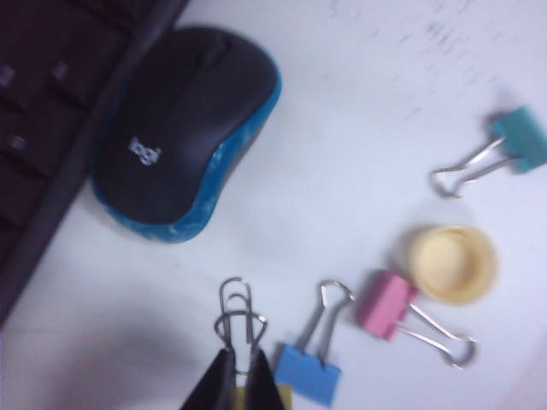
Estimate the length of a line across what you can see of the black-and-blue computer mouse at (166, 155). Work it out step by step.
Physical size ≈ 9.1 cm
Edges: (125, 227), (236, 34)
Apparent size = √((236 - 125)² + (227 - 34)²) = 223 px
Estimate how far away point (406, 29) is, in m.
0.177
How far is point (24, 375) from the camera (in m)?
0.172
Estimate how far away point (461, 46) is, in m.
0.174
